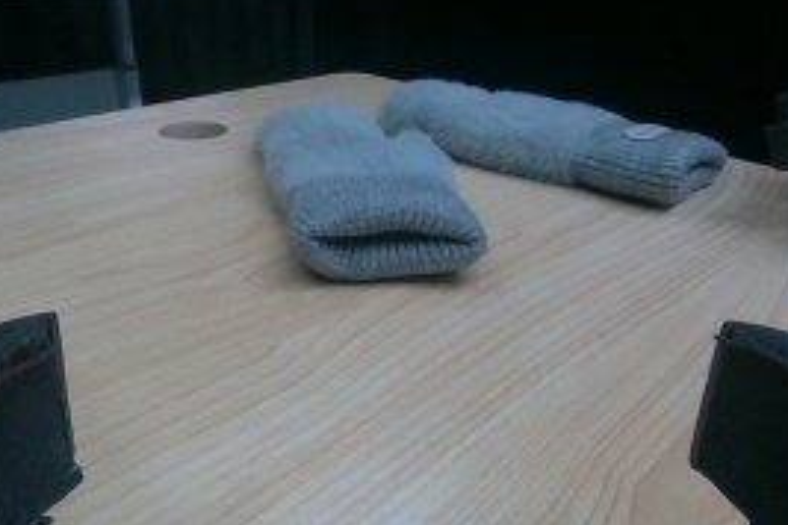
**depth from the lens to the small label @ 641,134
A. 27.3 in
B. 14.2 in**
B. 14.2 in

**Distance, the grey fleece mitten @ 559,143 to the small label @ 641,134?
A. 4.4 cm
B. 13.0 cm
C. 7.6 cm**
A. 4.4 cm

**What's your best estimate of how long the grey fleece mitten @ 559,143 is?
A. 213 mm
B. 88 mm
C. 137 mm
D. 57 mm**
A. 213 mm

